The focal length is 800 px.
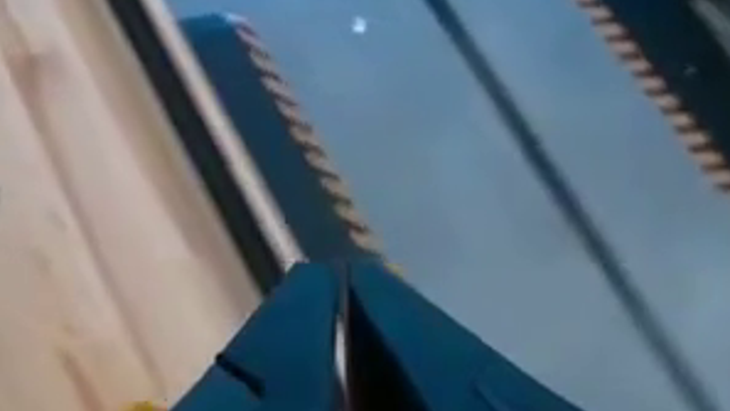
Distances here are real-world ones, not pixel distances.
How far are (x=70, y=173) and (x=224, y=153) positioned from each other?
11.1 centimetres

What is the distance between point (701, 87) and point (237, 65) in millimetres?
1523

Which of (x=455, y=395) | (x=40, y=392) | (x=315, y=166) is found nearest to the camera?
(x=455, y=395)

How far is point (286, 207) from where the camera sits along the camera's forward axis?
1610mm

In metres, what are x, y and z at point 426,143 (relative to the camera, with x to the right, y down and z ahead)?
(0.135, -0.146, 1.896)

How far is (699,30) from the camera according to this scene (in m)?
2.662

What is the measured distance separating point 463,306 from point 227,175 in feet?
4.043

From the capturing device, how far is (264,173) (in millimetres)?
1618

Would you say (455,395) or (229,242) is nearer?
(455,395)

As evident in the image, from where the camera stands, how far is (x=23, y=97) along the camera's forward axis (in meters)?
0.532

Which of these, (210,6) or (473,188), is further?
(473,188)

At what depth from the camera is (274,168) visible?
1637 millimetres

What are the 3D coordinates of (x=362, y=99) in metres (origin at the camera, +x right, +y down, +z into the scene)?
(-0.012, -0.247, 1.856)

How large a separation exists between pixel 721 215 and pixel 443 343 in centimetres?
241.2

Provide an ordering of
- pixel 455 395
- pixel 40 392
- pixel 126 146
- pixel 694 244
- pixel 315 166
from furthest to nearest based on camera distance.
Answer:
pixel 694 244
pixel 315 166
pixel 126 146
pixel 40 392
pixel 455 395

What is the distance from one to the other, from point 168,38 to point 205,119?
0.075m

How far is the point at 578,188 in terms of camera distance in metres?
2.077

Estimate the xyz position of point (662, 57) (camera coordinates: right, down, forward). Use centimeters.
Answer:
(87.7, -44.7, 249.8)

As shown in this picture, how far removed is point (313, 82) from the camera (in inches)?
71.20

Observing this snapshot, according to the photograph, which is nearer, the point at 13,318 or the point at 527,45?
the point at 13,318

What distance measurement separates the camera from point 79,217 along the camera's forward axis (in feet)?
1.697

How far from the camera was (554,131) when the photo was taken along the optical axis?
212.4cm

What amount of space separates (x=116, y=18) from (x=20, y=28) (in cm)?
7.5
